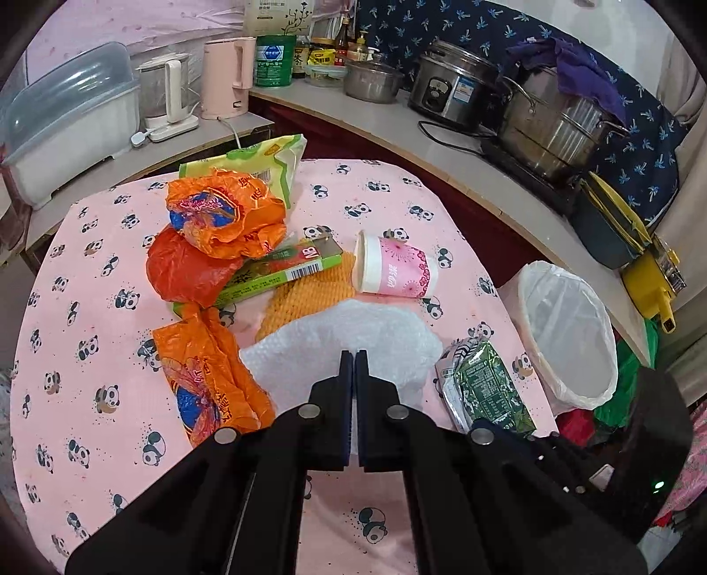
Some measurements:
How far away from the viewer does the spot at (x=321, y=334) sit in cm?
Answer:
14.9 centimeters, roughly.
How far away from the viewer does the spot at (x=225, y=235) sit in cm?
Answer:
15.6 centimeters, roughly.
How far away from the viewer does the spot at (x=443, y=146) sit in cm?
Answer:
54.8 centimeters, roughly.
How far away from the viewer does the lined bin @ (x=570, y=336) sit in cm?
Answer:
39.5 centimeters, roughly.
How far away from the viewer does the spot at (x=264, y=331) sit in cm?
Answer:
21.6 centimeters, roughly.
